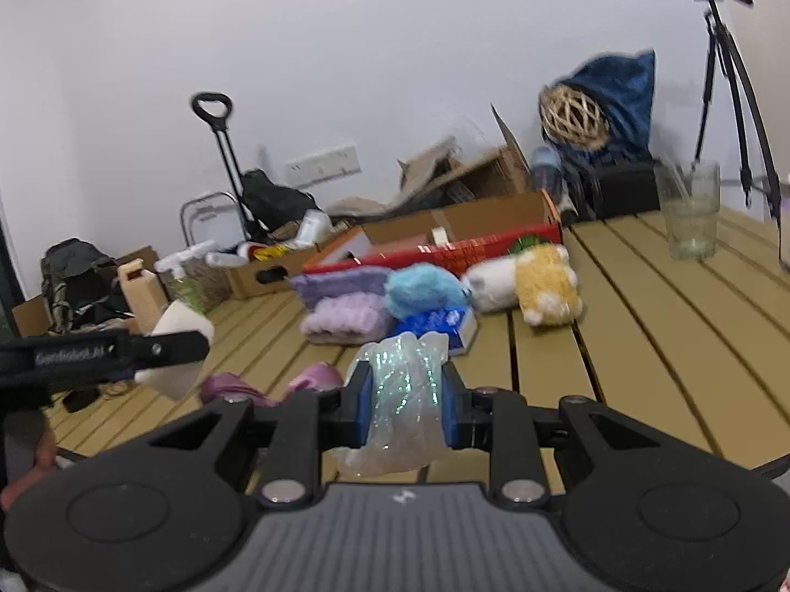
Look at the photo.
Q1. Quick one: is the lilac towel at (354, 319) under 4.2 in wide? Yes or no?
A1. yes

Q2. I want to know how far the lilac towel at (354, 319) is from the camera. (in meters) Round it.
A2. Depth: 0.41 m.

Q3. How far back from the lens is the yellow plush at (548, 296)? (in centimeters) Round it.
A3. The depth is 34 cm.

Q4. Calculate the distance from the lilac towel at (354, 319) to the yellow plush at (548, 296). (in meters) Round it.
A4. About 0.19 m apart.

